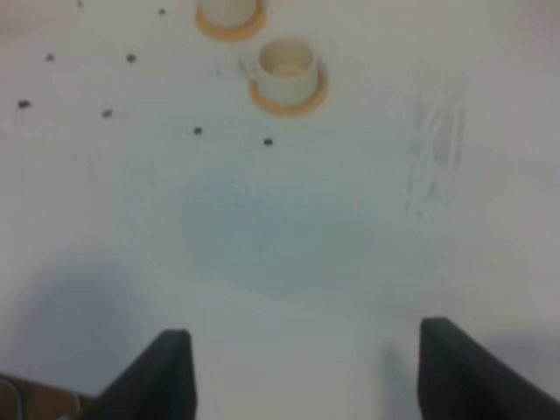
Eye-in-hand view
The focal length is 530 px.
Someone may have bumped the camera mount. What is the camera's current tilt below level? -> ~58°
